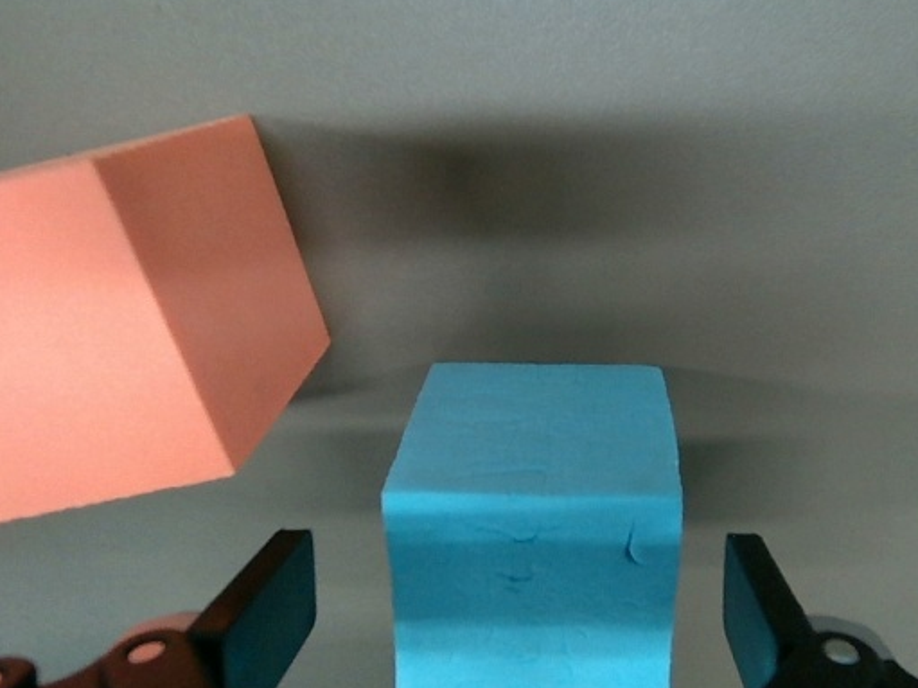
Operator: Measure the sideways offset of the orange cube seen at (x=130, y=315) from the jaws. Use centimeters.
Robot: Estimate: 6.5 cm to the left.
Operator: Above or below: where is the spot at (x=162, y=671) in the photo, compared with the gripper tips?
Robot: In the photo, the spot at (x=162, y=671) is below the gripper tips.
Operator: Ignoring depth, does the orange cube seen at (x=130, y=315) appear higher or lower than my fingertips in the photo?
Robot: In the photo, the orange cube seen at (x=130, y=315) appears higher than the fingertips.
